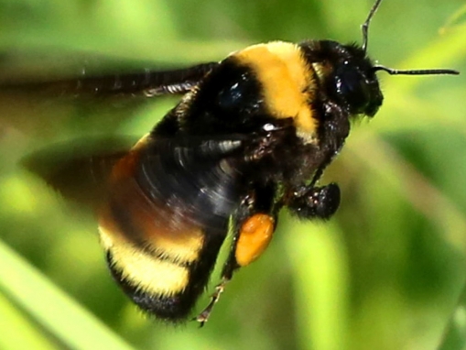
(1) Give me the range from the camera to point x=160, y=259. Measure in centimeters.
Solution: 7.9 cm.
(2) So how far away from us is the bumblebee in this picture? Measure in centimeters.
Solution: 7.7 cm.
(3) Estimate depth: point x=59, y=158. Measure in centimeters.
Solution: 7.7 cm.
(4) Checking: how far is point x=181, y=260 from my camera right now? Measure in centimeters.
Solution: 7.9 cm.
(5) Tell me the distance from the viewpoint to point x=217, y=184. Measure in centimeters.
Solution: 7.8 cm.
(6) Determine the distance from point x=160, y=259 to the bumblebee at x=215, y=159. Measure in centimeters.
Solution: 0.7 cm.
